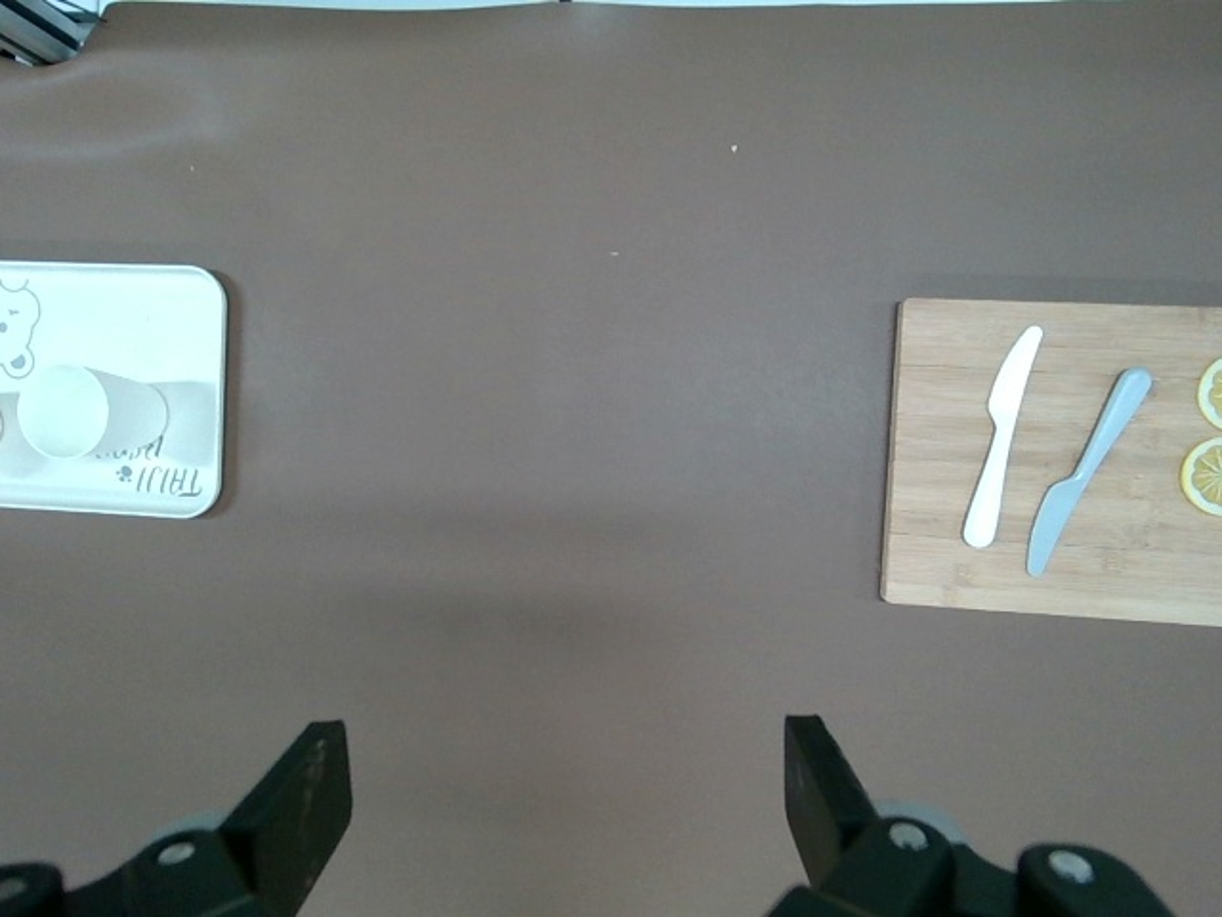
gripper opening for the cup: 2.5 inches
measured depth of the cup: 22.8 inches
point-to-point distance the tray @ (193, 323)–the cup @ (63, 411): 4.9 inches
